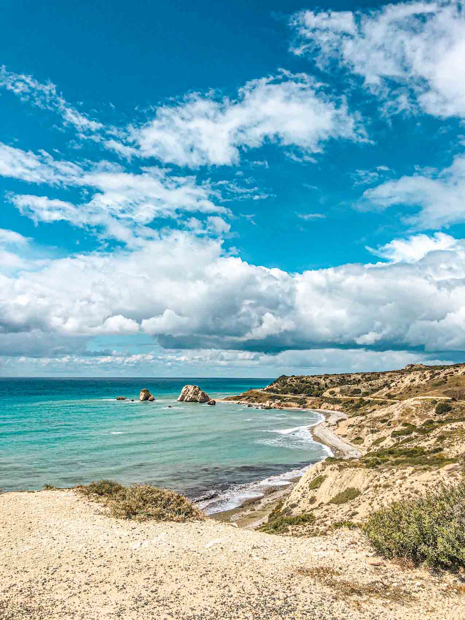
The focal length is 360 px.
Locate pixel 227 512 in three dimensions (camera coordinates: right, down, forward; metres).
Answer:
(-0.41, 16.33, 29.36)

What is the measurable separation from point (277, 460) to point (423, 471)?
98.1 feet

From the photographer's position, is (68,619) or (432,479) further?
(432,479)

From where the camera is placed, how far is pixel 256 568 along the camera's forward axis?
13.3m

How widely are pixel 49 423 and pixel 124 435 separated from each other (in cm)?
2289

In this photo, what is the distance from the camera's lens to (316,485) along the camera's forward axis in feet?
90.4

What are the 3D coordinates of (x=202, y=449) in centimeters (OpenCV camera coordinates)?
(-468, 2177, 5709)

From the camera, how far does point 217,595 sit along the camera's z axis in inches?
451

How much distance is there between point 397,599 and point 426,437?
3653 centimetres

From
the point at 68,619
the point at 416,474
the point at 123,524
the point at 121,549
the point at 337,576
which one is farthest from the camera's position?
the point at 416,474

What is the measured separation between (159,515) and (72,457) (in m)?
33.7

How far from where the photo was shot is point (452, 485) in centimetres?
1802

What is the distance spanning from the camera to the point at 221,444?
62.5 m

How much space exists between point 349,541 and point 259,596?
244 inches

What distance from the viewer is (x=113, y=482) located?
2723 cm

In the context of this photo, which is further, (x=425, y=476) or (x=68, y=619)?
(x=425, y=476)

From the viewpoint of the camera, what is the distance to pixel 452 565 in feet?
39.4

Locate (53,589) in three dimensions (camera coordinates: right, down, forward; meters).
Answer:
(-5.94, 9.29, 12.11)

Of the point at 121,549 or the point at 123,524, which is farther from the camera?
the point at 123,524

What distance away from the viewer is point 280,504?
2864cm

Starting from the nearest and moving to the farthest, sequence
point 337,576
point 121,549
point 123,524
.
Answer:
point 337,576
point 121,549
point 123,524

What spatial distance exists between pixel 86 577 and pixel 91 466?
3389 cm

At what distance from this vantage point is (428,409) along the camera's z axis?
6156 centimetres
